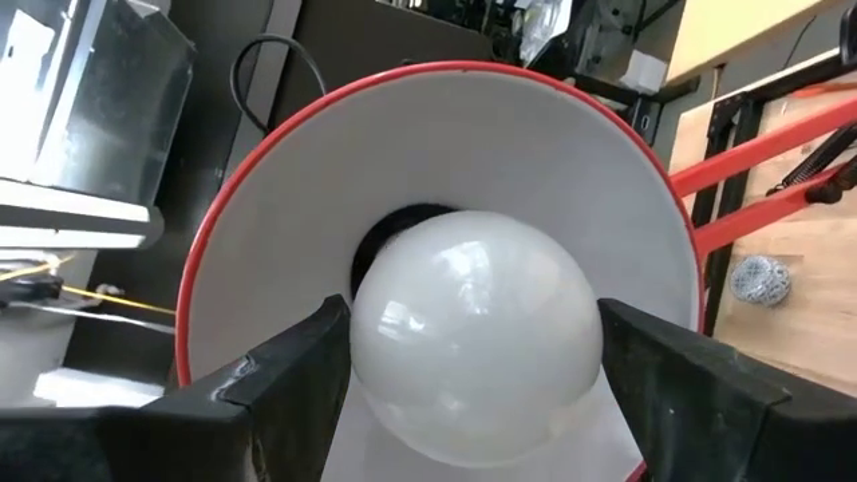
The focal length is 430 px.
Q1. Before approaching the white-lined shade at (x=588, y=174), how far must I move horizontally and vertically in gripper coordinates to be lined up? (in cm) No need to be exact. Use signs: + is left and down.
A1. [-4, -3]

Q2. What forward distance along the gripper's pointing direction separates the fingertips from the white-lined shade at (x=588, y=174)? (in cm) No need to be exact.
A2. 4

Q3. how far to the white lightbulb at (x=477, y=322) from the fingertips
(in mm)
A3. 24

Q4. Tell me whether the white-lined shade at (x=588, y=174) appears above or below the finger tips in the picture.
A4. above

